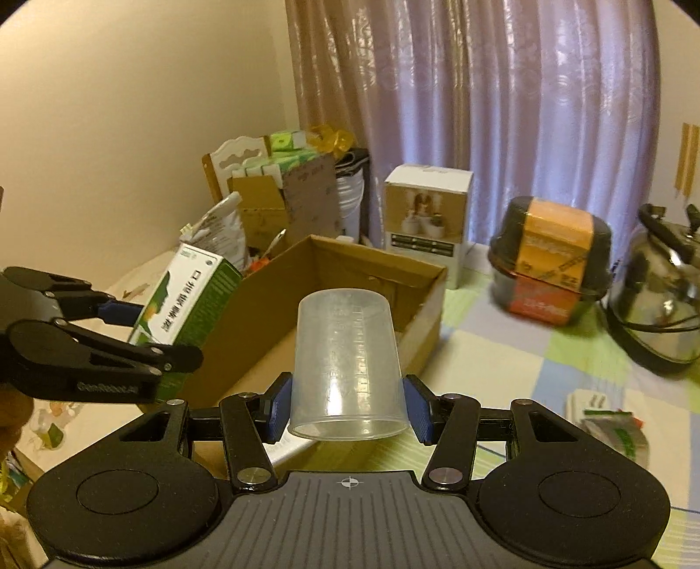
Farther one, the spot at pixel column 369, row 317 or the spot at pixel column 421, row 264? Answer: spot at pixel column 421, row 264
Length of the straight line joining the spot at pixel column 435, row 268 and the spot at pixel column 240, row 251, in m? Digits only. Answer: 0.877
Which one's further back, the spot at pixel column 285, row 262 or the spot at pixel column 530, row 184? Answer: spot at pixel column 530, row 184
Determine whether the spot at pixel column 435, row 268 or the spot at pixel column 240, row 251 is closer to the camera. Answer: spot at pixel column 435, row 268
